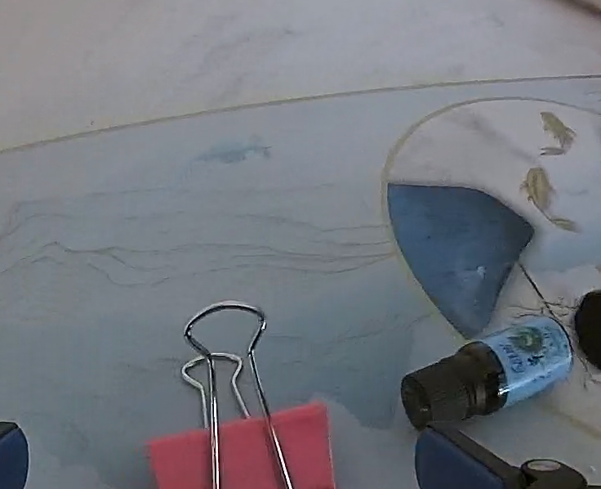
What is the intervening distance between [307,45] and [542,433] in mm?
291

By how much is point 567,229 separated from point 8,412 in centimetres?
25.4

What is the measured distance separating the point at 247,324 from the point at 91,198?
0.335ft

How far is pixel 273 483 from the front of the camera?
162 mm

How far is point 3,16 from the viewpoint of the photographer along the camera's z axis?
1.399ft

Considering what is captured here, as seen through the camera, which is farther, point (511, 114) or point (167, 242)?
point (511, 114)

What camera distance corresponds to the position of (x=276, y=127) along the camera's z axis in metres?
0.318

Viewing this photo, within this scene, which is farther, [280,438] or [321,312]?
[321,312]

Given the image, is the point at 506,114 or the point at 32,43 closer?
the point at 506,114

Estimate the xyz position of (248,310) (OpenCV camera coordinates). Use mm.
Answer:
(-19, 25, 228)

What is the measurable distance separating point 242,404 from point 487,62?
31.0 centimetres

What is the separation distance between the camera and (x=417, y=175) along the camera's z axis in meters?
0.296

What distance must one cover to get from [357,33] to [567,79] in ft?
0.508

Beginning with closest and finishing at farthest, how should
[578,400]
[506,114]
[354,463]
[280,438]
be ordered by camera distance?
[280,438]
[354,463]
[578,400]
[506,114]

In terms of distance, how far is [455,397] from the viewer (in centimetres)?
18.3

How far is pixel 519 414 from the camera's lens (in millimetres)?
201

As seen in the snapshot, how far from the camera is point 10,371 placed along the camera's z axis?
0.198 m

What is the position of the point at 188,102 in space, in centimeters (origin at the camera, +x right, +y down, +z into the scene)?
(-6.1, -8.0, 33.2)

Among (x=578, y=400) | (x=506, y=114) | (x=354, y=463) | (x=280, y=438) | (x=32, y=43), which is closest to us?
(x=280, y=438)

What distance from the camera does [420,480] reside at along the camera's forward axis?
5.03 inches

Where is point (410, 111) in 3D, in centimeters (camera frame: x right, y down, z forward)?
(6.4, -7.6, 34.1)

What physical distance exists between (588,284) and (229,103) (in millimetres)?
210

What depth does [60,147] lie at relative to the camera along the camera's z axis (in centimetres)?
29.7
